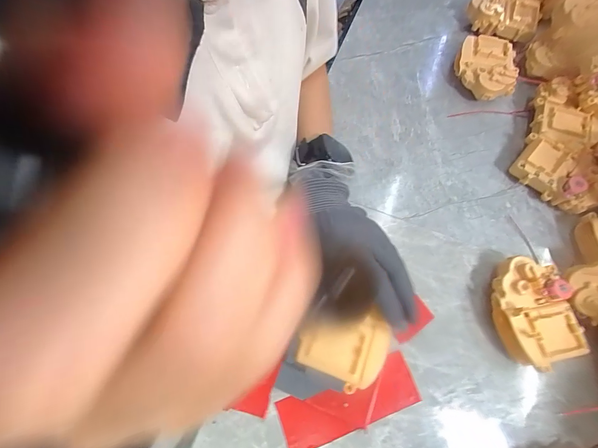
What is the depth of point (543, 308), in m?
0.279
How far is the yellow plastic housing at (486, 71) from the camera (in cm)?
40.8
